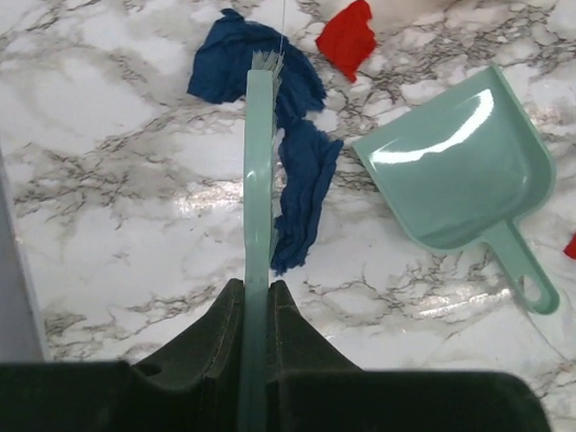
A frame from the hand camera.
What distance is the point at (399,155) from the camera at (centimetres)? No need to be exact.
The depth is 39 centimetres.
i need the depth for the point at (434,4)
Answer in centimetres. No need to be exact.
Maybe 39 centimetres.
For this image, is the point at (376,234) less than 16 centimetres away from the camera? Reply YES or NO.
NO
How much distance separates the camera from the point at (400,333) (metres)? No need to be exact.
0.39 metres from the camera.
